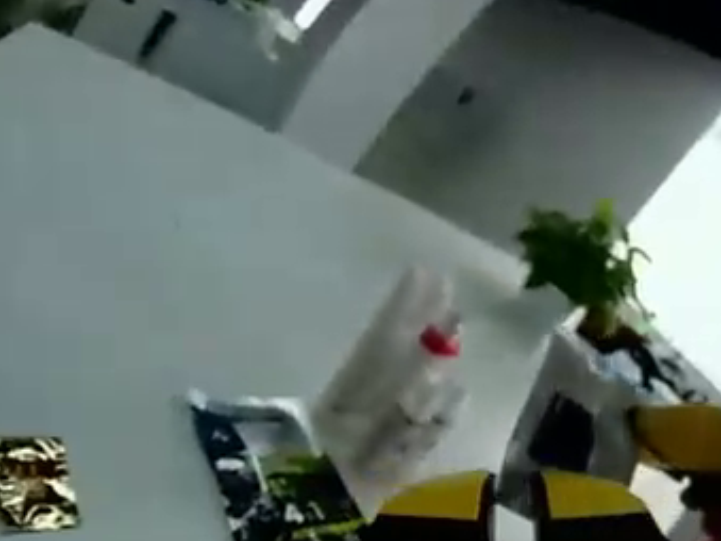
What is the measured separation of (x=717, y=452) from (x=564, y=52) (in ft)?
10.703

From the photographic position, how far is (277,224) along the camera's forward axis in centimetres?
71.1

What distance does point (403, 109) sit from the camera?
3.596 meters

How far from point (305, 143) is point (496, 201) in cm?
132.8

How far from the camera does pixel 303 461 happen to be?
35.2 centimetres

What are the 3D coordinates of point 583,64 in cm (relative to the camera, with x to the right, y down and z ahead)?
(141.7, -142.4, 255.4)

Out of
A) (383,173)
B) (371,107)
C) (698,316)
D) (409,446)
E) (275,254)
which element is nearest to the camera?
(409,446)

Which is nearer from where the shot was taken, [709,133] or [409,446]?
[409,446]

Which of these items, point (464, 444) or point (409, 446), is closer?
point (409, 446)

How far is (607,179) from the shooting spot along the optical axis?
2.337 meters

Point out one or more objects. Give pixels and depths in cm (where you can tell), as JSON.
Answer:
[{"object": "pump bottle", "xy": [392, 384], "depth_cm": 37.7}, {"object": "green plant", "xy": [583, 256], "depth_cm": 96.9}, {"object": "white table", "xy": [52, 267]}, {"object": "small gold packet", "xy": [30, 482]}]

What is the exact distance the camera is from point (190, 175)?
66.2cm

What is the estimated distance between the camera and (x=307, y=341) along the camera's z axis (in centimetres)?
51.0

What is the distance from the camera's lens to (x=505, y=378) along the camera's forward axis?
0.731 meters

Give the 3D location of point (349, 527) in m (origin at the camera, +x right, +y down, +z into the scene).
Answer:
(-0.021, 0.198, 0.316)

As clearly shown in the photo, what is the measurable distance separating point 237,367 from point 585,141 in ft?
8.838

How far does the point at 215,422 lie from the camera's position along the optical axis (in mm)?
337

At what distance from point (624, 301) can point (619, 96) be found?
2.031 meters
